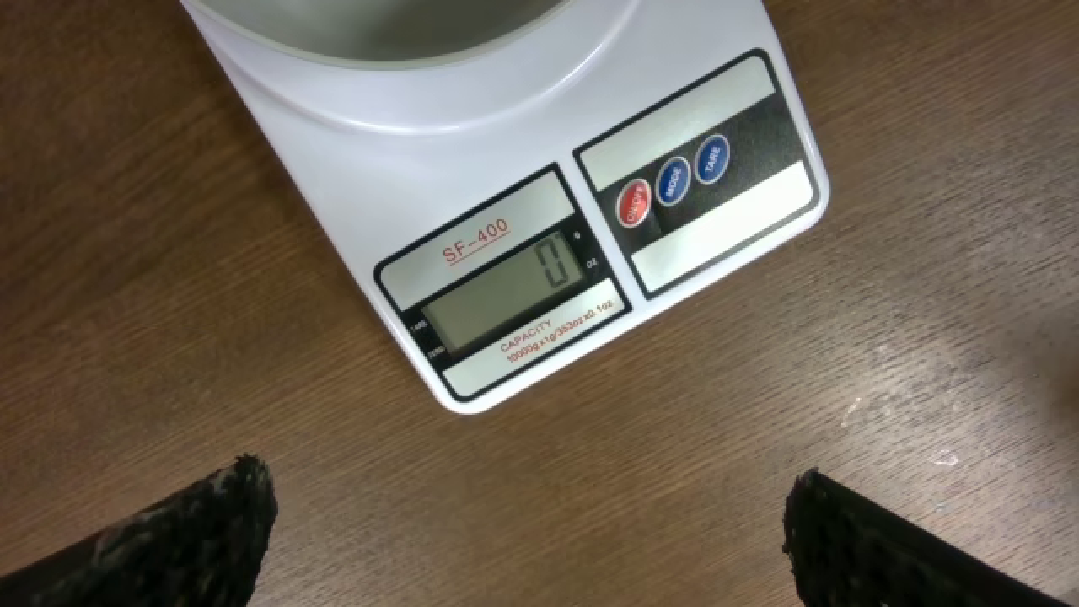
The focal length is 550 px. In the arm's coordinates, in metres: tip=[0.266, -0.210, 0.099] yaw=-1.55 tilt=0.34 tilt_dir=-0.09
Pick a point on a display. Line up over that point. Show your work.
Display: pixel (536, 272)
Going straight down, the gripper lands at: (527, 371)
Gap right in the picture ≈ 0.003 m
Gap up in the picture ≈ 0.035 m
Picture right, in the arm's axes = (cos(yaw), sin(yaw)) = (cos(-1.55), sin(-1.55)) = (0.021, -1.000)
Picture up, in the arm's axes = (-sin(yaw), cos(yaw)) = (1.000, 0.021)
Move = gap right × picture right + gap up × picture up = 0.003 × (0.021, -1.000) + 0.035 × (1.000, 0.021) = (0.035, -0.002) m
Goal = tip + move = (0.266, -0.210) + (0.035, -0.002) = (0.301, -0.212) m
Distance to move = √(0.035² + (-0.002)²) = 0.035 m
Lined up before moving (within 0.02 m)? 0.035 ≥ 0.02, so no
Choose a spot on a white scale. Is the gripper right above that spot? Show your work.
White scale: pixel (548, 152)
Going straight down, the gripper lands at: (527, 371)
Gap right in the picture ≈ 0.005 m
Gap up in the picture ≈ 0.072 m
Picture right, in the arm's axes = (cos(yaw), sin(yaw)) = (cos(-1.55), sin(-1.55)) = (0.021, -1.000)
Picture up, in the arm's axes = (-sin(yaw), cos(yaw)) = (1.000, 0.021)
Move = gap right × picture right + gap up × picture up = 0.005 × (0.021, -1.000) + 0.072 × (1.000, 0.021) = (0.072, -0.003) m
Goal = tip + move = (0.266, -0.210) + (0.072, -0.003) = (0.338, -0.213) m
Distance to move = √(0.072² + (-0.003)²) = 0.072 m
Lined up (within 0.02 m)? 0.072 ≥ 0.02, so no
